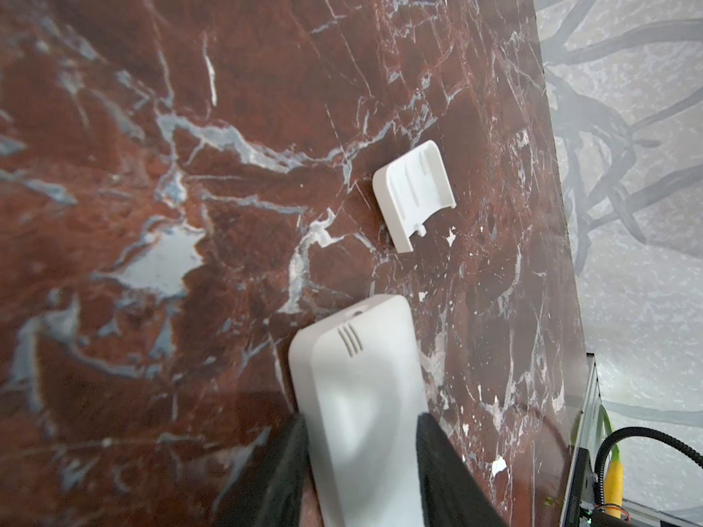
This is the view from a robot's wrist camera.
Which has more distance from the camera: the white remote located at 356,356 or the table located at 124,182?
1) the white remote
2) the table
1
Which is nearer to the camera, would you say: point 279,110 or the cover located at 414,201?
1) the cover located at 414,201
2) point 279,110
2
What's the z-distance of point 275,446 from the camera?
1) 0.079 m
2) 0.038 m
1
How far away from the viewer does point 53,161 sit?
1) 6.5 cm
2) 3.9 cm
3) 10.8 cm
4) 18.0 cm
1
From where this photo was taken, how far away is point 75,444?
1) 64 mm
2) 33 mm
1
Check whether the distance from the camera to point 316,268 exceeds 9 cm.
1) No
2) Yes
2
